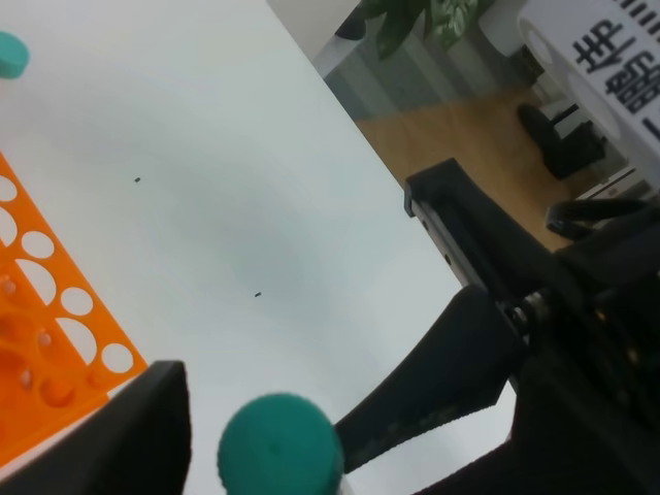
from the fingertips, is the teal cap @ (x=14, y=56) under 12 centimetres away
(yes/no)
no
